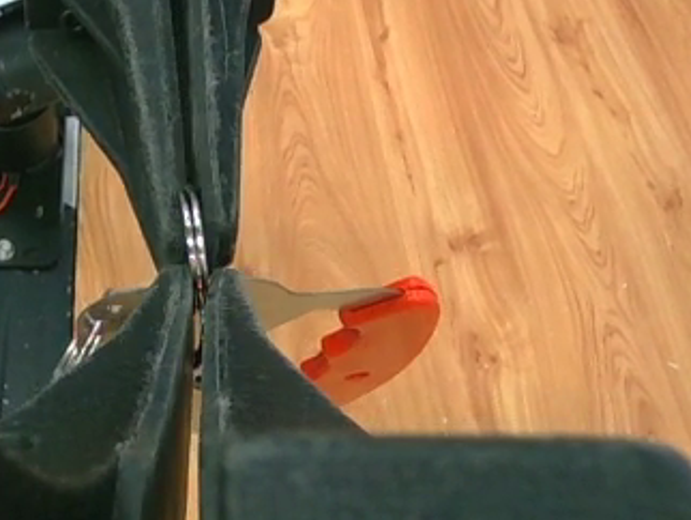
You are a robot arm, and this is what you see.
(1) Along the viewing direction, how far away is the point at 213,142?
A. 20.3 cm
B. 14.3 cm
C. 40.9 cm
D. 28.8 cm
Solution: B
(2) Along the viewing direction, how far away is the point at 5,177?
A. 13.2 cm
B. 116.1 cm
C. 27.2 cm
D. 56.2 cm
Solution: D
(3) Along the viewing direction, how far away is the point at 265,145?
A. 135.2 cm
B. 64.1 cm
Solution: B
